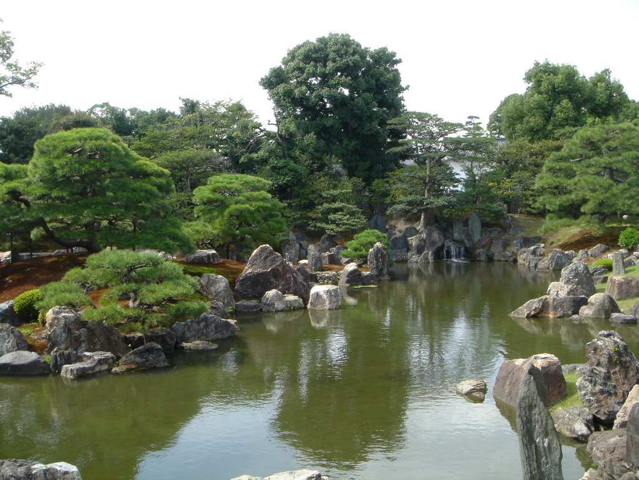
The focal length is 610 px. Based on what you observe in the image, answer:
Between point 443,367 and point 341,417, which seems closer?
point 341,417

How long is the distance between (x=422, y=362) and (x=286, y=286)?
985 cm

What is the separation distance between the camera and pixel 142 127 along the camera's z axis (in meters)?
45.3

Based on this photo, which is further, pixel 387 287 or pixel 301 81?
pixel 301 81

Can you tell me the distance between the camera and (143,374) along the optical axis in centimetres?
1436

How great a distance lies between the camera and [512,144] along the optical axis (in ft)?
143

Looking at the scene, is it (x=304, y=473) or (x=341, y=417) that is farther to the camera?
(x=341, y=417)

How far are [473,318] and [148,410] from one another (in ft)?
39.4

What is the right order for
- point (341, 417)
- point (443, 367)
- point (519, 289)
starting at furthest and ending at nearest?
point (519, 289), point (443, 367), point (341, 417)

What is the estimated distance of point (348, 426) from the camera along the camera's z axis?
10797 millimetres

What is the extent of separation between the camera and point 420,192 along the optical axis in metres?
42.4

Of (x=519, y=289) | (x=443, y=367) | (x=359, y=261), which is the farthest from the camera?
(x=359, y=261)

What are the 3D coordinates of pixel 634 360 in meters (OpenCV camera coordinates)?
(5.59, 2.13, 10.75)

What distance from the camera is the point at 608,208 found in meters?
33.3

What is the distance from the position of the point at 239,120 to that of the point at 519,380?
35320 millimetres

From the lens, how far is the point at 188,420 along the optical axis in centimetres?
1134

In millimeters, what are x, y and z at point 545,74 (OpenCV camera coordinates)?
(17313, -12667, 46562)

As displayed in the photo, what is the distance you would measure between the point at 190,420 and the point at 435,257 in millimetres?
31903

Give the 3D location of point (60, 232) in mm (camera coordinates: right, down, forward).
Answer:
(-8880, -246, 20828)

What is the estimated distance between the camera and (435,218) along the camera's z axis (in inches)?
1697

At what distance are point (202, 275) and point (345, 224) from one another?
17.8 m

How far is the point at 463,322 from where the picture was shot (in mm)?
19812

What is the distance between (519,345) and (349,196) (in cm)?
2637
